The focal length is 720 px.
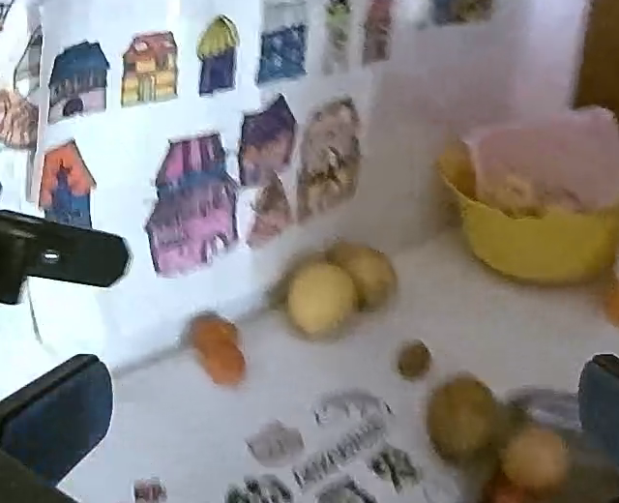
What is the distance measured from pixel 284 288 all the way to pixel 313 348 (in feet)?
0.222

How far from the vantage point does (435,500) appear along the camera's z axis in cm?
46.8

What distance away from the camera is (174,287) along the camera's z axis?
0.556 metres

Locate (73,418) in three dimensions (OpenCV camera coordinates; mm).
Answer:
(-39, 28, 113)

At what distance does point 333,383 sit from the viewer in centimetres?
57.4

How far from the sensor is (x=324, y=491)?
1.558 ft

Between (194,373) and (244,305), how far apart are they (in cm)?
8.6

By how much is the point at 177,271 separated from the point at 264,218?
85 millimetres

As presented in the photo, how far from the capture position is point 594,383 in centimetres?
11.8

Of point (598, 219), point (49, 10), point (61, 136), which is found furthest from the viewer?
point (598, 219)

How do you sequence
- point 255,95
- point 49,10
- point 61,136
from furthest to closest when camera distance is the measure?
point 255,95
point 61,136
point 49,10

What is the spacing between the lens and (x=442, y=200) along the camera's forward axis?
780 mm

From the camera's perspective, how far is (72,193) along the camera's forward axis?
0.470 metres

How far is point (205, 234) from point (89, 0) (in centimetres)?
20.7

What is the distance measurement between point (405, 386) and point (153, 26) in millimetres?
336

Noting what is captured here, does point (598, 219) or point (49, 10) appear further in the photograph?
point (598, 219)

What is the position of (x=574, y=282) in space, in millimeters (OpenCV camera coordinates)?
(272, 36, 708)

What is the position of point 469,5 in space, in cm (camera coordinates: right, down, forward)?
(16.0, -24.5, 68.0)

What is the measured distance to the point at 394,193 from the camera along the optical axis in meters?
0.711

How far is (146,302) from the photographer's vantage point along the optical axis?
54.2 cm

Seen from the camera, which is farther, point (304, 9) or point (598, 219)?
point (598, 219)

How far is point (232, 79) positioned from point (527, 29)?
42.5cm
